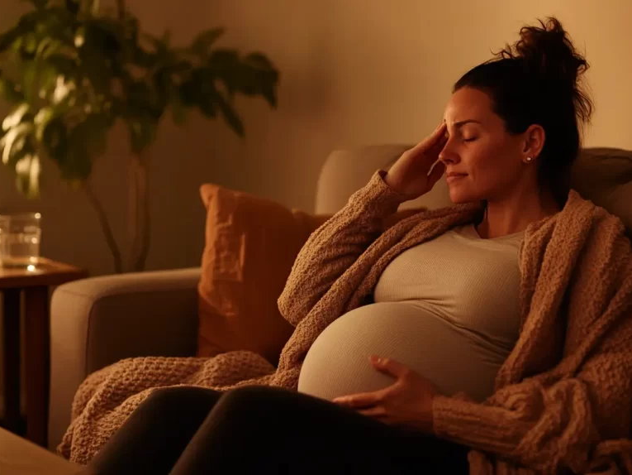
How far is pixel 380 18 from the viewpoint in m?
2.79

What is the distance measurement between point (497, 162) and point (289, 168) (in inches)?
60.4

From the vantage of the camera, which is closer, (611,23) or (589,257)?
(589,257)

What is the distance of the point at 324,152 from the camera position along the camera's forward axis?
3.04m

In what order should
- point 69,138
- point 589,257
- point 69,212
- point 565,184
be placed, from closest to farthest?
point 589,257 < point 565,184 < point 69,138 < point 69,212

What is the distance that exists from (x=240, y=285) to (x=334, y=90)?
3.58 feet

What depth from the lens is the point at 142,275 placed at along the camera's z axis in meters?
2.18

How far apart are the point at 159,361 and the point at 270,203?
0.43 m

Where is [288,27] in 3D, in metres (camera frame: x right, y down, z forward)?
(-0.08, -0.65, 3.14)

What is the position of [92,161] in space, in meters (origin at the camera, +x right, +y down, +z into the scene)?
(-0.72, -0.25, 3.30)

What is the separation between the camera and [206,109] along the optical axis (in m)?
2.93

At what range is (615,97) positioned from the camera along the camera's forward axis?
2.19 meters

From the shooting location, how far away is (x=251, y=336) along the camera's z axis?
6.62 ft

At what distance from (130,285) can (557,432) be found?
3.40 ft

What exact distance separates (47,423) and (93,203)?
3.49 ft

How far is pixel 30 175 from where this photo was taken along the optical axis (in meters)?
2.83

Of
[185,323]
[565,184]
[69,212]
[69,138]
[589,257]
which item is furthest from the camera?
[69,212]

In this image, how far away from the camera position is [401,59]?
2720mm

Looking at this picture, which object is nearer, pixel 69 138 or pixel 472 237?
pixel 472 237

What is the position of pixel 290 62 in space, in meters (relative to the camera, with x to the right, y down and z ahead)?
(-0.08, -0.54, 3.14)

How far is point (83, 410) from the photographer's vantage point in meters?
1.89

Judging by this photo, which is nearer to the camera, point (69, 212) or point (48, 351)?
point (48, 351)

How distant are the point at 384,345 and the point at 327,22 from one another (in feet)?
5.28
